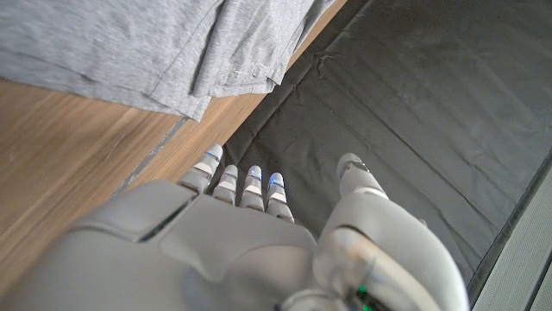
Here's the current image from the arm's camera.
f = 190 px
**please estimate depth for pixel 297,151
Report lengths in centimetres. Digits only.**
54.0

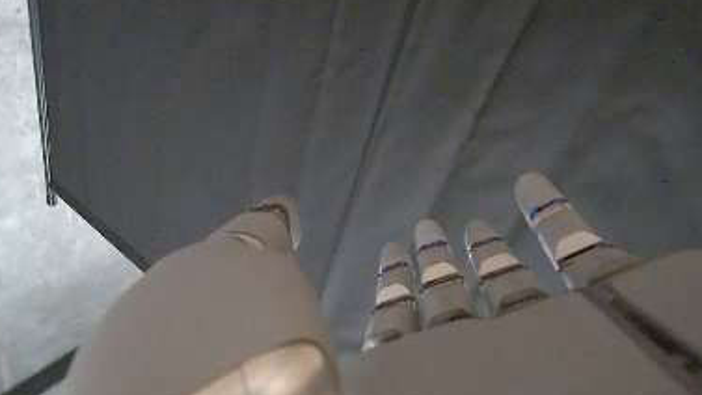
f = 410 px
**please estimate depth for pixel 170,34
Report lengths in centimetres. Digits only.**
62.6

